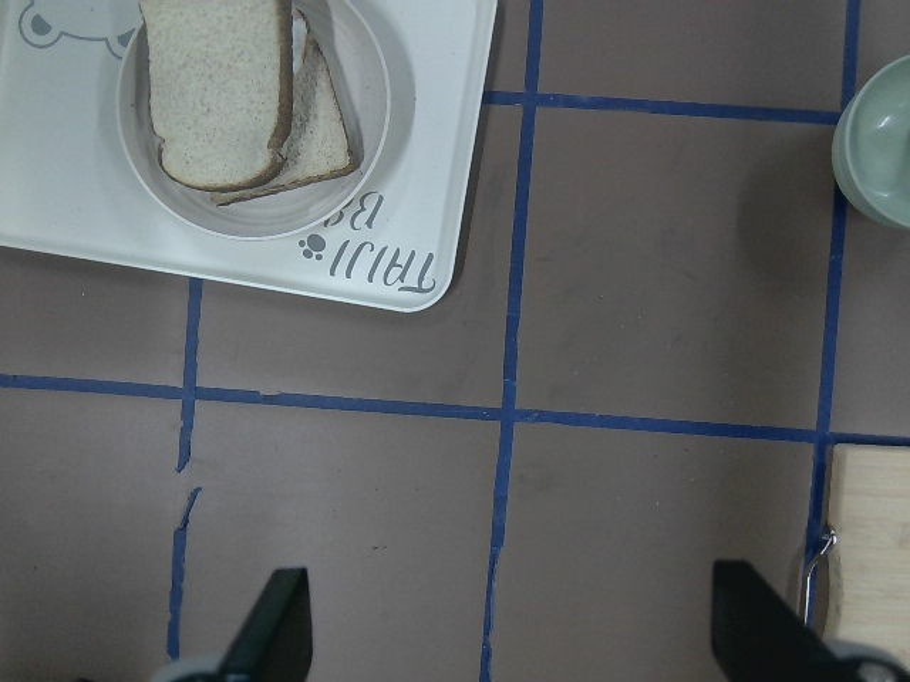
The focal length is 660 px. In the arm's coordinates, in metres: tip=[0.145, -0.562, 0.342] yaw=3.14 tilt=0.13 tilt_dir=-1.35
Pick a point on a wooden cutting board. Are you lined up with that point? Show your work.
Wooden cutting board: pixel (870, 476)
Where the gripper would land: (489, 432)
Offset right in the image ≈ 0.279 m
Offset up in the image ≈ -0.036 m
Image right, in the arm's axes = (cos(yaw), sin(yaw)) = (cos(3.14), sin(3.14)) = (-1.000, 0.002)
Image up, in the arm's axes = (-sin(yaw), cos(yaw)) = (-0.002, -1.000)
Move = offset right · image right + offset up · image up = 0.279 · (-1.000, 0.002) + (-0.036) · (-0.002, -1.000) = (-0.279, 0.037) m
Goal = tip + move = (0.145, -0.562) + (-0.279, 0.037) = (-0.134, -0.525) m
Length of the move = √((-0.279)² + 0.037²) = 0.281 m
Lined up (within 0.02 m)? 0.281 ≥ 0.02, so no
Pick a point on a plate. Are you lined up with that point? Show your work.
Plate: pixel (351, 50)
Where the gripper would land: (489, 432)
Offset right in the image ≈ -0.099 m
Offset up in the image ≈ 0.293 m
Image right, in the arm's axes = (cos(yaw), sin(yaw)) = (cos(3.14), sin(3.14)) = (-1.000, 0.002)
Image up, in the arm's axes = (-sin(yaw), cos(yaw)) = (-0.002, -1.000)
Move = offset right · image right + offset up · image up = -0.099 · (-1.000, 0.002) + 0.293 · (-0.002, -1.000) = (0.098, -0.293) m
Goal = tip + move = (0.145, -0.562) + (0.098, -0.293) = (0.243, -0.855) m
Length of the move = √(0.098² + (-0.293)²) = 0.309 m
Lined up (within 0.02 m)? 0.309 ≥ 0.02, so no
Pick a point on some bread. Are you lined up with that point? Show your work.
Bread: pixel (219, 53)
Where the gripper would land: (489, 432)
Offset right in the image ≈ -0.183 m
Offset up in the image ≈ 0.271 m
Image right, in the arm's axes = (cos(yaw), sin(yaw)) = (cos(3.14), sin(3.14)) = (-1.000, 0.002)
Image up, in the arm's axes = (-sin(yaw), cos(yaw)) = (-0.002, -1.000)
Move = offset right · image right + offset up · image up = -0.183 · (-1.000, 0.002) + 0.271 · (-0.002, -1.000) = (0.182, -0.271) m
Goal = tip + move = (0.145, -0.562) + (0.182, -0.271) = (0.327, -0.833) m
Length of the move = √(0.182² + (-0.271)²) = 0.326 m
Lined up (within 0.02 m)? 0.326 ≥ 0.02, so no
